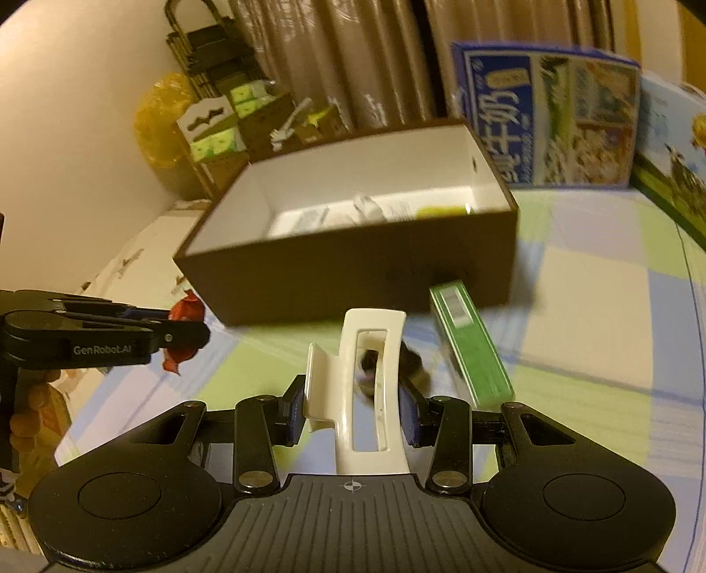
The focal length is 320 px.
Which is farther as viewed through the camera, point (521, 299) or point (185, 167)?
point (185, 167)

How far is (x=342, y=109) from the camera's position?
1.582 m

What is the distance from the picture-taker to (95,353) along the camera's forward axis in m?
0.126

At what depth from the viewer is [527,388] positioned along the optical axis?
9.98 inches

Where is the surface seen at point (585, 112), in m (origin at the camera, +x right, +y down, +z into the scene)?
(0.326, -0.271, 0.317)

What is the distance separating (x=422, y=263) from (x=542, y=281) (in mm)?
154

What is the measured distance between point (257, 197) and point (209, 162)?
2.990 feet

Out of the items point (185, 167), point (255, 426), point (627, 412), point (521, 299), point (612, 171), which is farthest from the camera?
point (185, 167)

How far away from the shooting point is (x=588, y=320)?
0.275 m

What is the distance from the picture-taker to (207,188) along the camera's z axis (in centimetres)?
138.8

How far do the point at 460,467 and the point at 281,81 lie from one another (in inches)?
82.96

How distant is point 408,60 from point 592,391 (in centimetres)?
152.0

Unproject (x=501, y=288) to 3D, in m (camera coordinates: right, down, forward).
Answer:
(0.145, -0.017, 0.297)

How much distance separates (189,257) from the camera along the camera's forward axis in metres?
0.310

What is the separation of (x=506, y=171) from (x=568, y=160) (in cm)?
10.4

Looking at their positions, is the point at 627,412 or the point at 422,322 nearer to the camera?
the point at 627,412

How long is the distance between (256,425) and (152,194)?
1866 mm

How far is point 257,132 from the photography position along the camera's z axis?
1125mm

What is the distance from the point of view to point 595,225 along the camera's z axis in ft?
1.163

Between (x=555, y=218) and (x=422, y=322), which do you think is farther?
(x=555, y=218)

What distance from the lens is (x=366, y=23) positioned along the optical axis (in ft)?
3.708

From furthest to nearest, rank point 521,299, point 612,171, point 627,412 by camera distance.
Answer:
1. point 612,171
2. point 521,299
3. point 627,412

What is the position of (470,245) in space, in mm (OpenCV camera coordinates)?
(99, -50, 264)
